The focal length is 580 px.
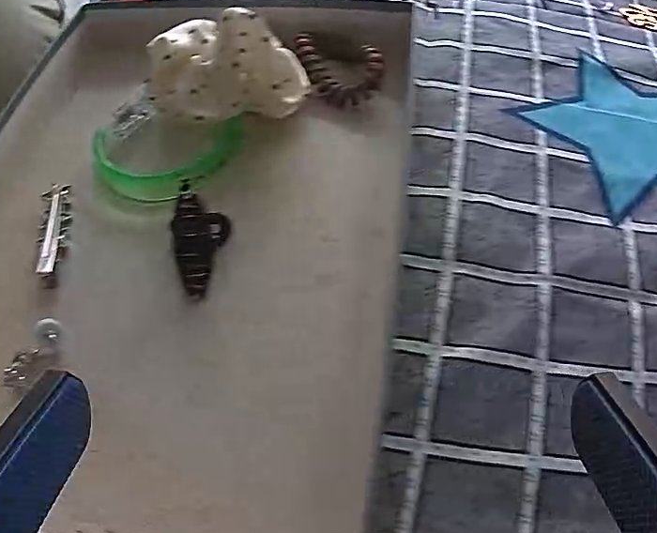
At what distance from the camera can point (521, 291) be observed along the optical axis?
9.23 inches

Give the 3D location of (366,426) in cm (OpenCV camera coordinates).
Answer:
(1.4, 5.9, 20.6)

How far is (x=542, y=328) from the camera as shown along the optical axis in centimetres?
22.5

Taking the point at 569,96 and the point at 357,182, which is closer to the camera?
the point at 357,182

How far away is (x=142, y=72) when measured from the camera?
0.317m

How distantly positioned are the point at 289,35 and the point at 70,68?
5.30 inches

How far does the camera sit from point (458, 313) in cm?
23.1

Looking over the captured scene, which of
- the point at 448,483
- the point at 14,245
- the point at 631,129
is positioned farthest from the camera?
the point at 631,129

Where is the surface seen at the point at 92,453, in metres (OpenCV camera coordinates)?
(-0.090, 0.074, 0.202)

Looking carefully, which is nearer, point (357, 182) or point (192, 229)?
point (192, 229)

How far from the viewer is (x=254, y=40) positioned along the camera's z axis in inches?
9.58

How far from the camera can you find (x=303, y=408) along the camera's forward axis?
0.692 feet

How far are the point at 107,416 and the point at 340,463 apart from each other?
0.298ft

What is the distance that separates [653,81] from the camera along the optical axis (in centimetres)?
30.5

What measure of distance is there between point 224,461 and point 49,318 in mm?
99

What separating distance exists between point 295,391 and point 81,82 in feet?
0.756

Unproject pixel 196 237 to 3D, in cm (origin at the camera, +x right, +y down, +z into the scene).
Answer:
(-5.4, -1.1, 23.2)

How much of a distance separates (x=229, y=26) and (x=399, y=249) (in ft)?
0.410

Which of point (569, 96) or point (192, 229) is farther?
point (569, 96)

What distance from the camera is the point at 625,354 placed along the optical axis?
8.50 inches

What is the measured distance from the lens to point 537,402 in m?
0.209

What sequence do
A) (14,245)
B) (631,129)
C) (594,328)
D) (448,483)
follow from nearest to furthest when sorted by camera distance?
(448,483)
(594,328)
(14,245)
(631,129)

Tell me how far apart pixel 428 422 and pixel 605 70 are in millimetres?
243
